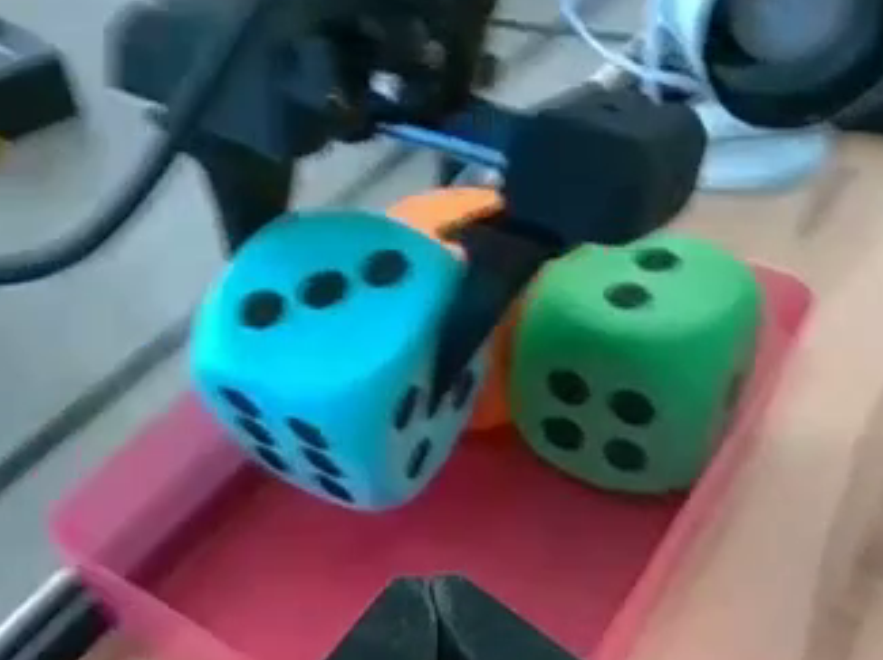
If the pink tray at (x=237, y=569) were pushed to the right in the image, would it end up nearer the photo's centre?
[a] no [b] yes
[b] yes
If the photo were mistakenly rotated 180 degrees and then flipped left-to-right, which side of centre would the green die at (x=642, y=310) be on, left or right?
[a] left [b] right
[b] right
As a diptych made by cutting this image in two, which panel omits the green die at (x=642, y=310), right or left?
[a] left [b] right
[a] left
